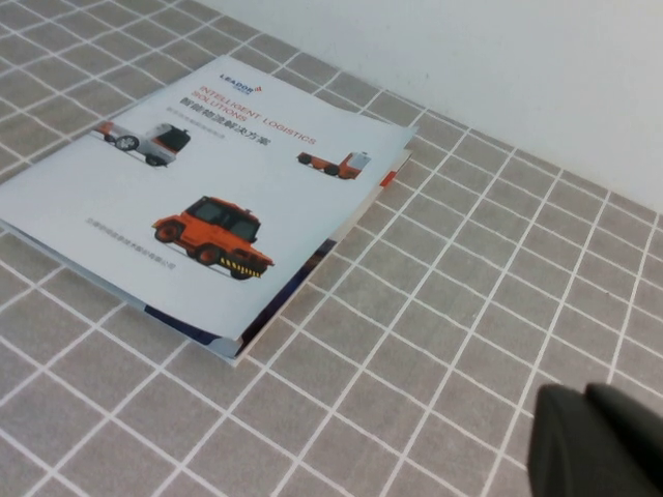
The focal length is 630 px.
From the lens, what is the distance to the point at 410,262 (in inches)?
19.16

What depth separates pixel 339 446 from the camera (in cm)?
36.4

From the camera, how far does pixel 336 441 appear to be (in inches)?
14.37

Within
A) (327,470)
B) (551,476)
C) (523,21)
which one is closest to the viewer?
(551,476)

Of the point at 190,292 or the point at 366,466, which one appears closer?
the point at 366,466

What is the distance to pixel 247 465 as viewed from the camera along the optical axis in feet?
1.126

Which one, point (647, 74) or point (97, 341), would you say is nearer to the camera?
point (97, 341)

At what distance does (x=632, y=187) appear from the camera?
606 millimetres

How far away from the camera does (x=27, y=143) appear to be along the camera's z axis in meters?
0.484

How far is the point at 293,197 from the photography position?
50.2cm

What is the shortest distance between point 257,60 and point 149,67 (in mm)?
112

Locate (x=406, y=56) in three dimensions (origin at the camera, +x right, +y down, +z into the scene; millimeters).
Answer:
(77, -205, 629)

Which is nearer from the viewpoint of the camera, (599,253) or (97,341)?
(97,341)

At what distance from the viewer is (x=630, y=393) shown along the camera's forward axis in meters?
0.443

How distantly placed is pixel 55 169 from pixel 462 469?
1.147ft

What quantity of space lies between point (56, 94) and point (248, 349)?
30.0 centimetres

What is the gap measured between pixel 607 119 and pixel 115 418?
486mm

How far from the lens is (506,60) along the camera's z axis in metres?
0.585

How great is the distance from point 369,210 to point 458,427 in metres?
0.199

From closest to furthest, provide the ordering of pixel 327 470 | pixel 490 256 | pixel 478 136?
pixel 327 470 < pixel 490 256 < pixel 478 136

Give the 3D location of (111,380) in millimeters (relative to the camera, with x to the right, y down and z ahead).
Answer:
(-124, 68, 360)

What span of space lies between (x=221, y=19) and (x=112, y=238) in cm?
36.5

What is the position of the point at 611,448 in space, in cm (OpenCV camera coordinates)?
(4.0, 2.7, 9.1)
